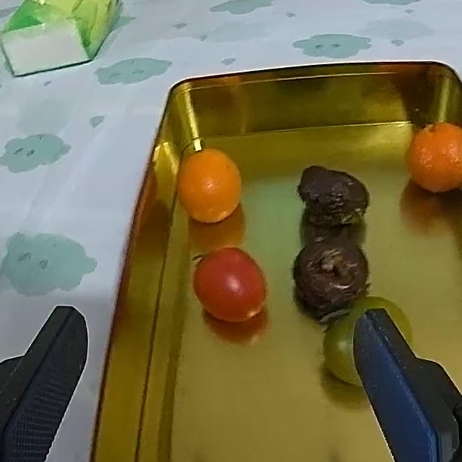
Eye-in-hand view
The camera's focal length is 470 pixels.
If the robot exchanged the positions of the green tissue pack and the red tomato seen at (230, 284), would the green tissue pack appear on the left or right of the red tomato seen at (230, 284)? right
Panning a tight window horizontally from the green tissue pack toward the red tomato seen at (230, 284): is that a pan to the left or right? right
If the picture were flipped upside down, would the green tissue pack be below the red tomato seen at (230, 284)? yes
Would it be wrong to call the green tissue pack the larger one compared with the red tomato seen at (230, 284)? no
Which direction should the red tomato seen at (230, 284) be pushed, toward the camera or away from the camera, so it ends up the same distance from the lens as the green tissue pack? away from the camera
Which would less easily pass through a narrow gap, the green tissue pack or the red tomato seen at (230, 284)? the green tissue pack
